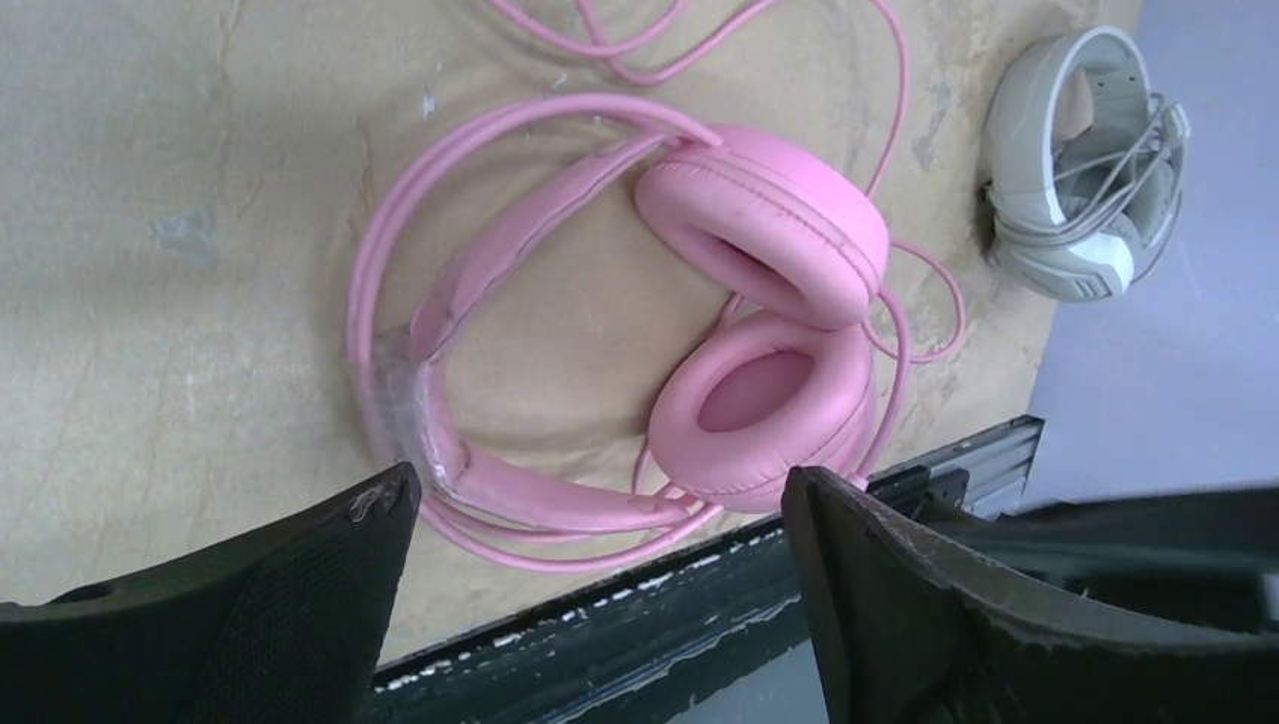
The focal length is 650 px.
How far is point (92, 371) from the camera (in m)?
0.183
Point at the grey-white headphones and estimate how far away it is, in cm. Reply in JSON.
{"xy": [1085, 196], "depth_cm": 48.9}
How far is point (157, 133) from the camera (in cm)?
17.7
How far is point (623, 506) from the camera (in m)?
0.261
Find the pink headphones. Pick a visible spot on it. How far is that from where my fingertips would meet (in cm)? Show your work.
Where the fingertips would meet: at (615, 478), depth ≈ 14.8 cm
Pink headphones: at (757, 211), depth ≈ 22.5 cm
Forward = object depth − fingertip depth = 22.5 − 14.8 = 7.7 cm
Right of the fingertips ≈ 4.5 cm
Down from the fingertips ≈ -7.9 cm
Total distance = √(forward² + right² + down²) = √(7.7² + 4.5² + (-7.9)²) = 11.9 cm
